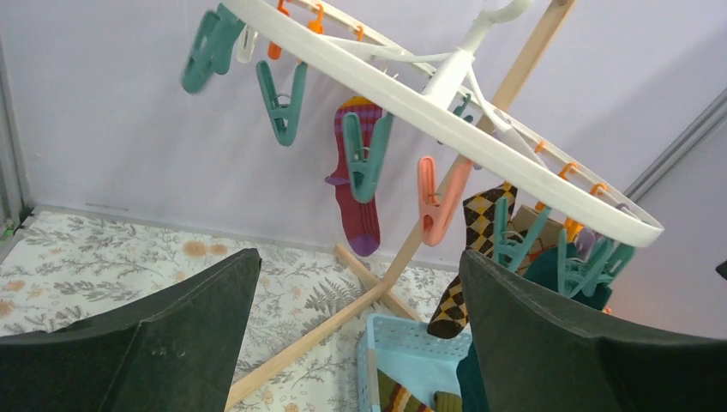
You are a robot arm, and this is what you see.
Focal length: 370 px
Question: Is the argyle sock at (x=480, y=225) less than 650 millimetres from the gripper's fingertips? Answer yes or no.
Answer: yes

